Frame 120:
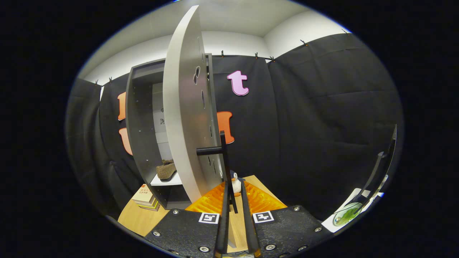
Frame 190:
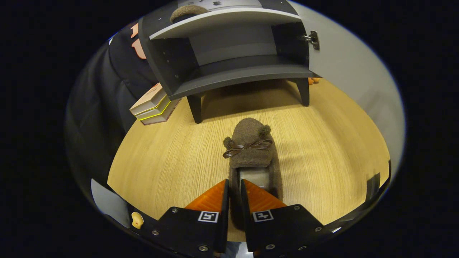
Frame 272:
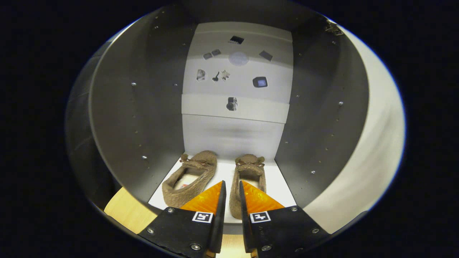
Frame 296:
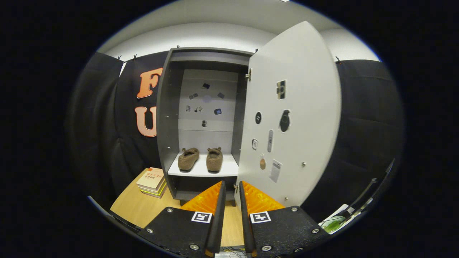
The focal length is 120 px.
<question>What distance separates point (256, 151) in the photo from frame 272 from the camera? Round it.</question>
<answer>16 inches</answer>
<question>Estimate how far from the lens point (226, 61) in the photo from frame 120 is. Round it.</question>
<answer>20 inches</answer>
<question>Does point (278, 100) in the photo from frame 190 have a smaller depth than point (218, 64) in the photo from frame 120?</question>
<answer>yes</answer>
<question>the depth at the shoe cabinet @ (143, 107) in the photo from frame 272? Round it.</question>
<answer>7 inches</answer>
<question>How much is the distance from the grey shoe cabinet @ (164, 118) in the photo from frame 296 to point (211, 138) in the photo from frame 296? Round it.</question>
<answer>14 inches</answer>
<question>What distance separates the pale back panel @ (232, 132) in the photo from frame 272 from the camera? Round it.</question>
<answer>15 inches</answer>
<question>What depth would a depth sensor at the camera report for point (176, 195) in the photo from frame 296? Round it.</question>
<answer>20 inches</answer>
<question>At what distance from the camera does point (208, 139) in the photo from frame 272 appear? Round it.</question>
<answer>15 inches</answer>
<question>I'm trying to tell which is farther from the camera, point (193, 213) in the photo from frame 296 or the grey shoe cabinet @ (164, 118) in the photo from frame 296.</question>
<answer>the grey shoe cabinet @ (164, 118) in the photo from frame 296</answer>
